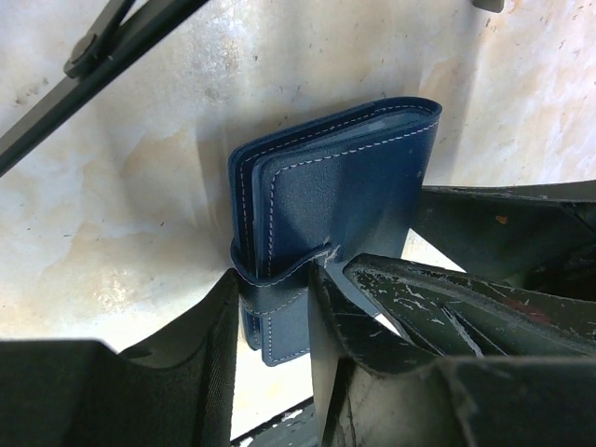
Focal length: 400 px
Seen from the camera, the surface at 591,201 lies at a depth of 14.3 centimeters.
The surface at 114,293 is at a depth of 13.1 centimeters.
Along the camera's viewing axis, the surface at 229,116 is 12.1 centimeters out.
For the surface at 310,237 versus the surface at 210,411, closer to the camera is the surface at 210,411.
